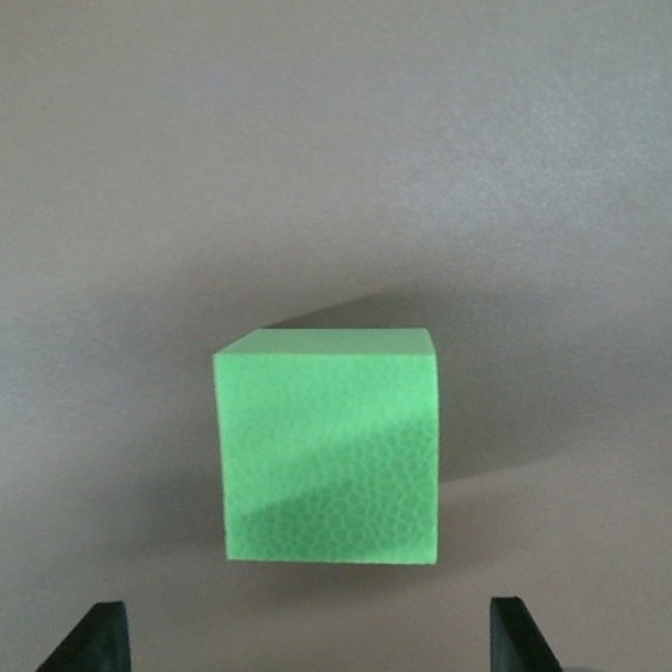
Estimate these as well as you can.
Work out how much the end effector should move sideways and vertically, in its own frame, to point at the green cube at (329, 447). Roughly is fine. right 5 millimeters and up 42 millimeters
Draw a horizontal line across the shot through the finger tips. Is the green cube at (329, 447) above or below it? above
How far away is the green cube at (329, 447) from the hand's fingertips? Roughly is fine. approx. 43 millimeters
